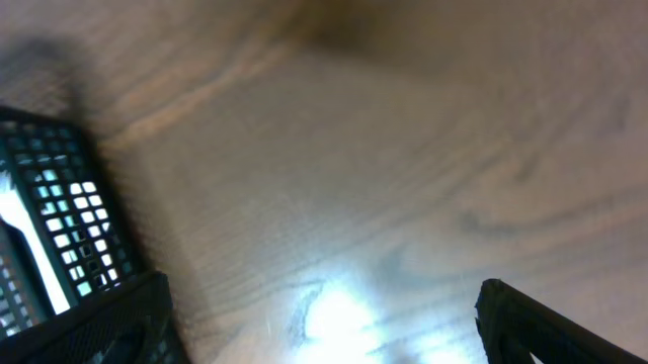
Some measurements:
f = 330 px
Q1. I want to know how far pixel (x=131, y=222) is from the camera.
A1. approximately 11.5 in

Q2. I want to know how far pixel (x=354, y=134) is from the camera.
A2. approximately 10.3 in

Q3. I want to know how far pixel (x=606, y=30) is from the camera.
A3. approximately 9.2 in

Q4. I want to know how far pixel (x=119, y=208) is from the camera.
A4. approximately 11.5 in

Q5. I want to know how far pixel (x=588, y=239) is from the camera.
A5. approximately 9.7 in

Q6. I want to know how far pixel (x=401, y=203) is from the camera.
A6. approximately 10.3 in

